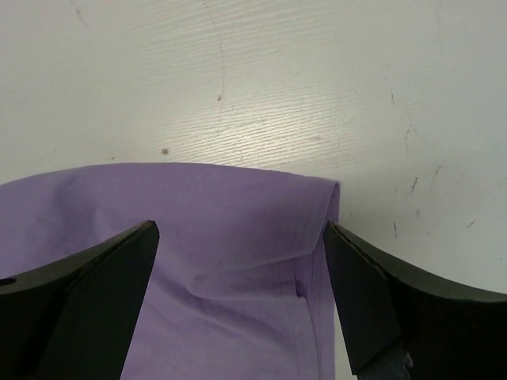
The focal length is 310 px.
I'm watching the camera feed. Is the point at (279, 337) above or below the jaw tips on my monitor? The point at (279, 337) appears below the jaw tips in the camera image.
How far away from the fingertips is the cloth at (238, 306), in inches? 7.1 inches, roughly.
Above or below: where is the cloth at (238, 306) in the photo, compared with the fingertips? The cloth at (238, 306) appears below the fingertips in the photo.
